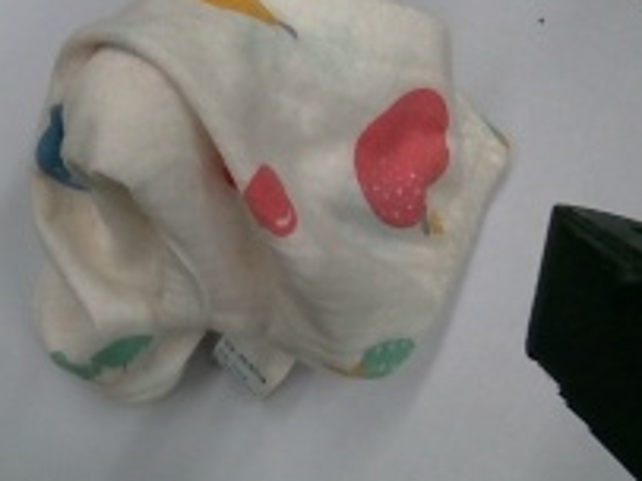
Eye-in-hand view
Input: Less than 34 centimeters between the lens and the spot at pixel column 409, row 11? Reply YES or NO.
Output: YES
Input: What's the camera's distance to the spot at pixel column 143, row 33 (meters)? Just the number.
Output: 0.131
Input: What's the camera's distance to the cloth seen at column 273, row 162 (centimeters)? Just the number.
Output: 14.7
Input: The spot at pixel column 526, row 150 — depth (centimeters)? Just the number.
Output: 23.3
